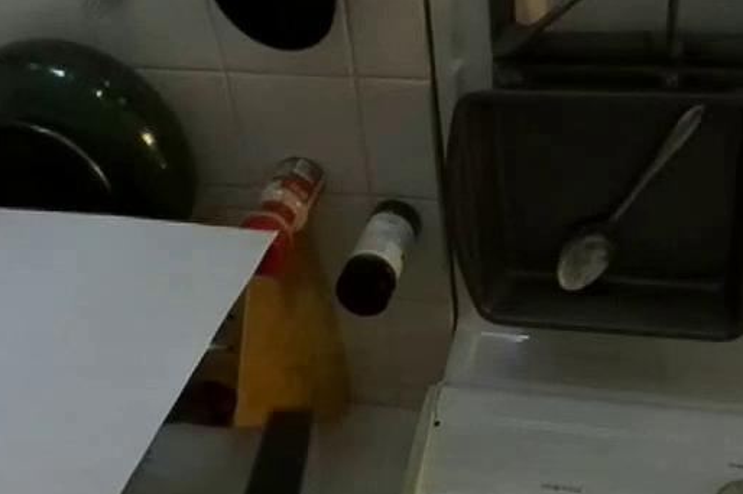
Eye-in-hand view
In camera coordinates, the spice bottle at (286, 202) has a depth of 861 mm.
